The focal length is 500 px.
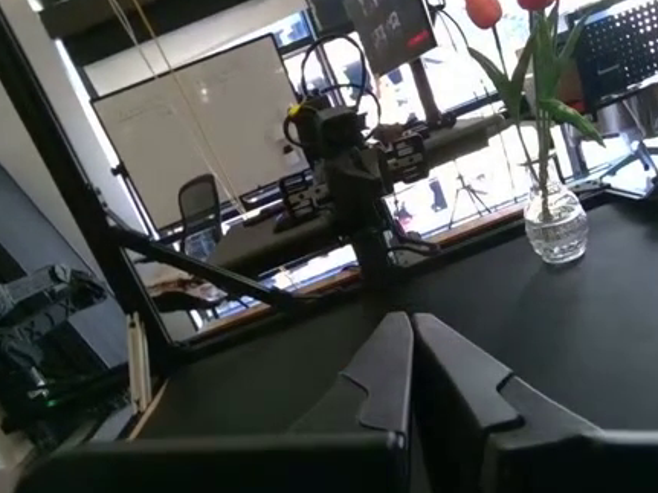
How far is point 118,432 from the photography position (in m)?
0.648

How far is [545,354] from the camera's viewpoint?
16.96 inches

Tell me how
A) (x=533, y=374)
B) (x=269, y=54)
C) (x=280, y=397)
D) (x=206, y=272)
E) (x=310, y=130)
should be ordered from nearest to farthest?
(x=533, y=374) → (x=280, y=397) → (x=310, y=130) → (x=206, y=272) → (x=269, y=54)

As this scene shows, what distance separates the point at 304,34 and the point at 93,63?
1426 millimetres

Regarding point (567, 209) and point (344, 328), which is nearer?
point (567, 209)

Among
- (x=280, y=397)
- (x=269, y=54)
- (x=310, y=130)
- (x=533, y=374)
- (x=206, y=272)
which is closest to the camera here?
(x=533, y=374)

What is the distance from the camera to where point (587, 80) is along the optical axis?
2.139 metres

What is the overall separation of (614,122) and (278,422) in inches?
133.52

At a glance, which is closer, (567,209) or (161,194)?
(567,209)

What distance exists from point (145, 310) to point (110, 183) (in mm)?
2880

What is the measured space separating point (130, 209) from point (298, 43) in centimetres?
162.3

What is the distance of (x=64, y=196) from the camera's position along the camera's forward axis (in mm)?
729

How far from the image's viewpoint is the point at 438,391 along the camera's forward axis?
7.8 cm

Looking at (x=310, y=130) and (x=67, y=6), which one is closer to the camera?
(x=310, y=130)

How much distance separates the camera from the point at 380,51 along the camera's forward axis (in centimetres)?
136.3

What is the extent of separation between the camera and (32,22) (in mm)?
3270

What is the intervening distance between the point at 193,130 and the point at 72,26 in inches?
44.97

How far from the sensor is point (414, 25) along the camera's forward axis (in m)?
1.132

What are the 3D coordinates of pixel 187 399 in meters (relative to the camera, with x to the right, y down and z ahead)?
(-0.183, 0.199, 0.661)

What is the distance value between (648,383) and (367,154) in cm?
36.4

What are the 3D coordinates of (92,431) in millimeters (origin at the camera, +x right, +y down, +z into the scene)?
(-320, 252, 701)

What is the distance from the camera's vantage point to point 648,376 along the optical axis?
0.353m

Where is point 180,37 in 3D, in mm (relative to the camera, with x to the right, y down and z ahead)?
(-994, -1419, 3460)
